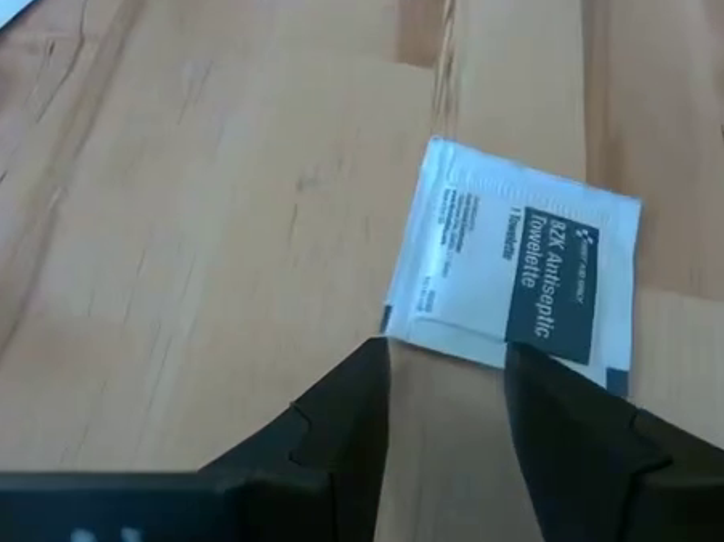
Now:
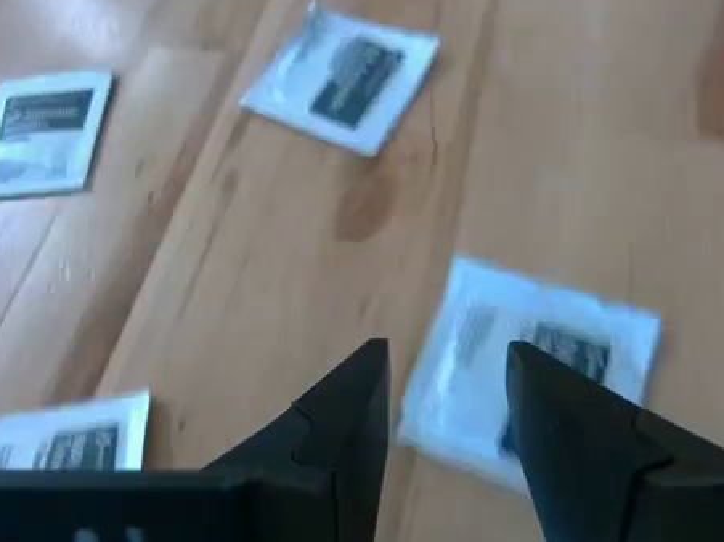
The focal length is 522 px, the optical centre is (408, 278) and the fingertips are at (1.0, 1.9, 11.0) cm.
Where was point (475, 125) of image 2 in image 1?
[140, 19]
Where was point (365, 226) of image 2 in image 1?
out of view
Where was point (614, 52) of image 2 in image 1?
out of view
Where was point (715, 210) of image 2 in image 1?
[399, 133]
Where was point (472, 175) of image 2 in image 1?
[125, 74]
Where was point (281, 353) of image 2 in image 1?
out of view
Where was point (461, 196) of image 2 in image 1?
[105, 97]
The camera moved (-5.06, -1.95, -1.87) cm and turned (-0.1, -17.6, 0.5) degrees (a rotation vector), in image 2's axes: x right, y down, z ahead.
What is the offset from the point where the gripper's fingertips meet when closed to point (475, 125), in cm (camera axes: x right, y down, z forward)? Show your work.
In image 1: (140, 19)
Lens distortion: small
With the camera's turn undone = (140, 19) rotated by (0.1, 17.6, -0.5) degrees = (318, 45)
Parallax in x = 318 − 475 = -157 px
Pixels from centre = 318 − 408 = -90 px
Depth = (focal length × move right − pixels from centre × move ahead) / parallax = (522 × (-5.06) − (-90) × (-1.87)) / (-157) = (-2641.32 − 168.3) / (-157) = -2809.62 / (-157) = 17.9 cm
Right of the camera = (x − centre x) × depth / focal length = (475 − 408) × 17.9 / 522 = 2.3 cm
Down from the camera = (y − centre y) × depth / focal length = (125 − 278) × 17.9 / 522 = -5.2 cm
From the fingertips = (right, down, depth) − fingertips = (2.3, -5.2, 17.9) − (1.0, 1.9, 11.0) = (1.3, -7.1, 6.9) cm
Between the fingers? no
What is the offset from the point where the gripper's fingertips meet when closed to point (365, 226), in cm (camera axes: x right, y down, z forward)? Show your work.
In image 1: out of view, so can't triangulate
Depth ≈ 16.6 cm
Right of the camera = (x − centre x) × depth / focal length = (365 − 408) × 16.6 / 522 = -1.4 cm
Down from the camera = (y − centre y) × depth / focal length = (226 − 278) × 16.6 / 522 = -1.7 cm
From the fingertips = (right, down, depth) − fingertips = (-1.4, -1.7, 16.6) − (1.0, 1.9, 11.0) = (-2.4, -3.6, 5.6) cm
Between the fingers? no
